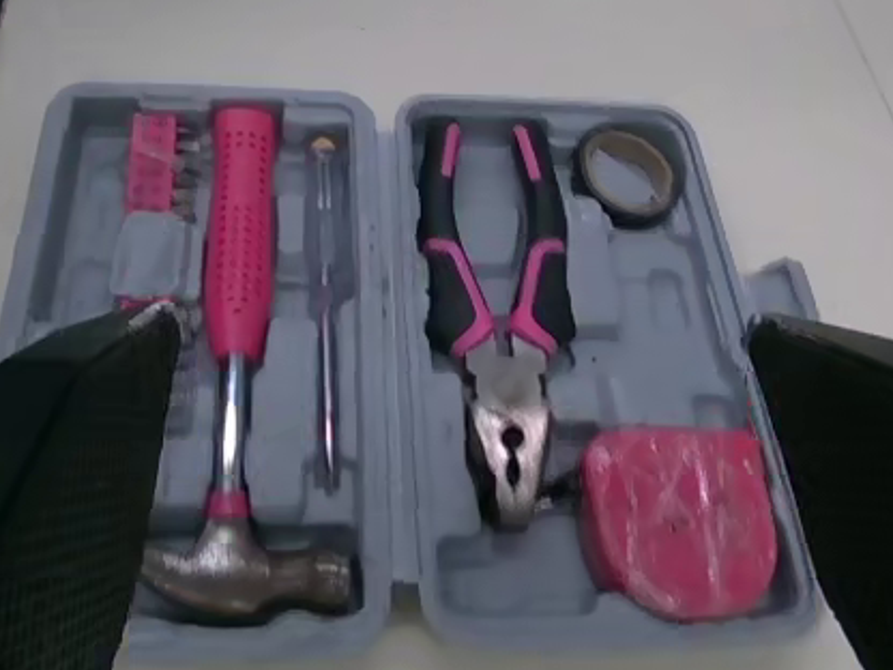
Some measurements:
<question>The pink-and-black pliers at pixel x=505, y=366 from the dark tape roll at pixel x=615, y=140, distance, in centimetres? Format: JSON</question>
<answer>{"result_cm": 11.1}</answer>
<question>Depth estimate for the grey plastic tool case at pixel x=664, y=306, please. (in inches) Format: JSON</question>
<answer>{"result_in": 11.7}</answer>
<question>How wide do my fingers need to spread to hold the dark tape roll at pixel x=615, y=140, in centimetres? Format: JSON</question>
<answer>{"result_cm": 4.3}</answer>
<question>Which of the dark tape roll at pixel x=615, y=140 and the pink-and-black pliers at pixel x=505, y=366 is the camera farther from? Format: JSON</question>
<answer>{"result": "dark tape roll"}</answer>
